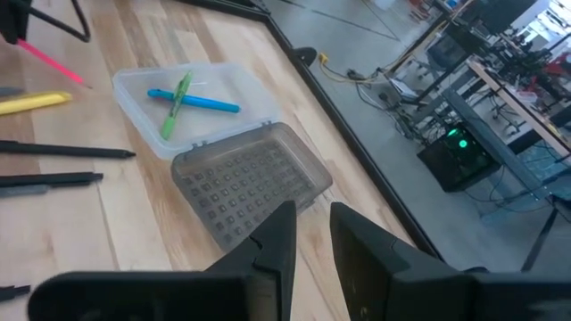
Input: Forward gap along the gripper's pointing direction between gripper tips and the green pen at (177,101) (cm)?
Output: 31.4 centimetres
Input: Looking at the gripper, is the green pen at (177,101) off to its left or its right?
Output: left
